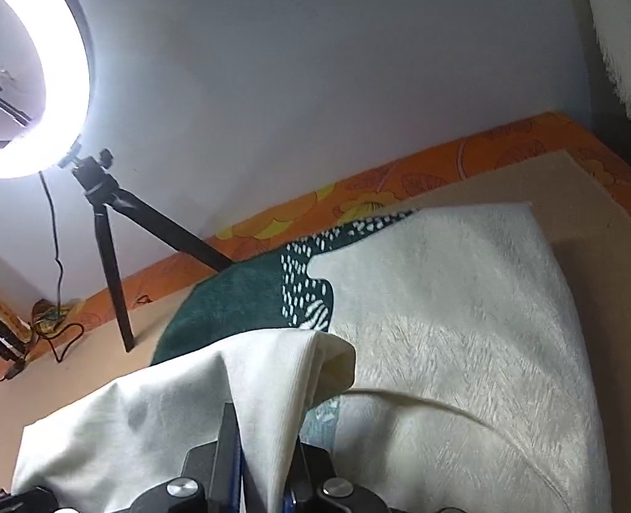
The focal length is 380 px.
**What's the length of the vector from the spot at pixel (214, 219) to the spot at pixel (216, 24) in cm?**
23.8 centimetres

**What's the length of the vector from the spot at pixel (318, 159) to the spot at pixel (269, 94) in cm?**
9.3 centimetres

**What's the length of the vector from the spot at pixel (272, 65) to the spot at pixel (341, 263) in cm?**
23.6 centimetres

**When you look at this picture and think about how far things are from the camera, which would you say is nearer, the spot at pixel (214, 219) or the spot at pixel (269, 94)?**
the spot at pixel (269, 94)

**depth of the spot at pixel (216, 24)
(Unit: cm)**
31.1 centimetres

**Does the spot at pixel (341, 263) fall at a range of less than 9 centimetres from the camera?**
no

**The spot at pixel (272, 65) — depth in cm?**
34.6 centimetres

**What's the distance to the spot at pixel (318, 159) from the camera position in cm?**
41.8 centimetres

